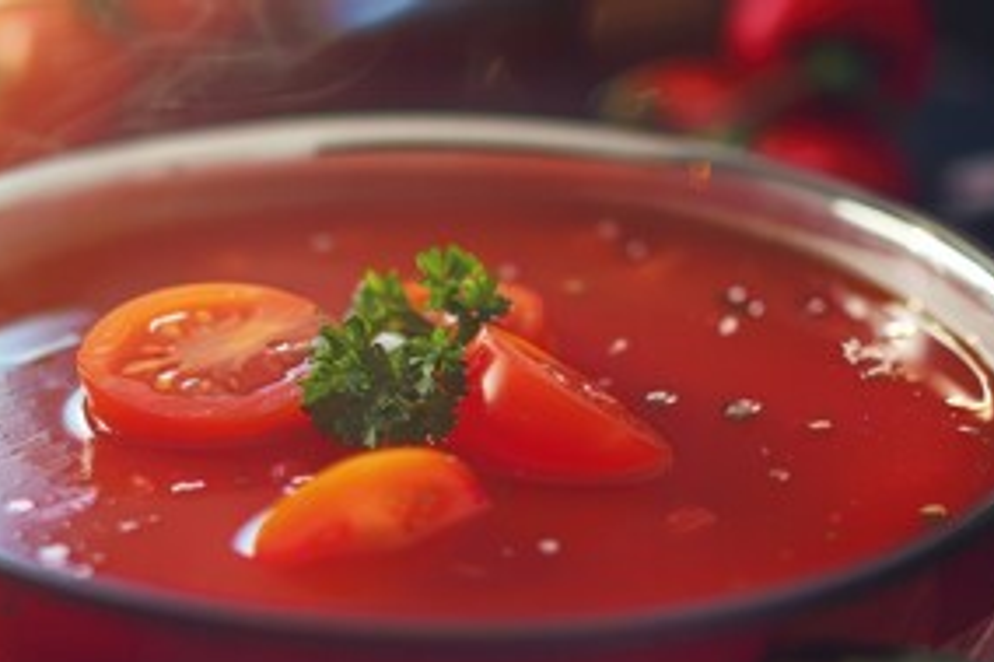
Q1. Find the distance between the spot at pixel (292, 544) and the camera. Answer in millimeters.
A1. 680

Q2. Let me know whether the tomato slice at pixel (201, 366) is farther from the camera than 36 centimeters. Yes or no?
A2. yes

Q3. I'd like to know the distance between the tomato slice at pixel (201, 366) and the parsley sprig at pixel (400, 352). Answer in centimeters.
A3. 4.8

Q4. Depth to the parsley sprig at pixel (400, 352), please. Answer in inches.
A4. 27.9

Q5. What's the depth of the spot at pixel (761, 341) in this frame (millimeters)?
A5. 802

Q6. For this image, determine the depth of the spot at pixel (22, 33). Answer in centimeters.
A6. 104.3

